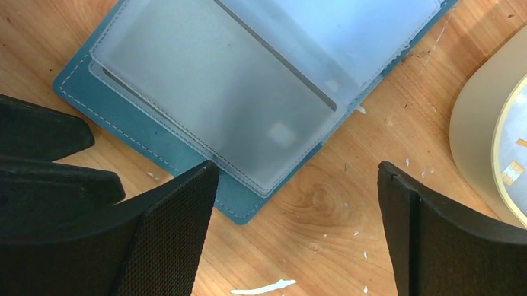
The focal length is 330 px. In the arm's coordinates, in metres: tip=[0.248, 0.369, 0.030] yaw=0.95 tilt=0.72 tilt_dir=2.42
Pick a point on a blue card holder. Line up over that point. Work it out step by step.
Blue card holder: pixel (221, 71)
Going straight down, the gripper lands at: (296, 170)
Gap right in the picture ≈ -0.031 m
Gap up in the picture ≈ 0.044 m
Picture right, in the arm's axes = (cos(yaw), sin(yaw)) = (cos(0.95), sin(0.95)) = (0.582, 0.813)
Picture up, in the arm's axes = (-sin(yaw), cos(yaw)) = (-0.813, 0.582)
Move = gap right × picture right + gap up × picture up = -0.031 × (0.582, 0.813) + 0.044 × (-0.813, 0.582) = (-0.054, 0.000) m
Goal = tip + move = (0.248, 0.369) + (-0.054, 0.000) = (0.194, 0.369) m
Distance to move = √((-0.054)² + 0.000²) = 0.054 m
Lined up to begin with (within 0.02 m)? 0.054 ≥ 0.02, so no
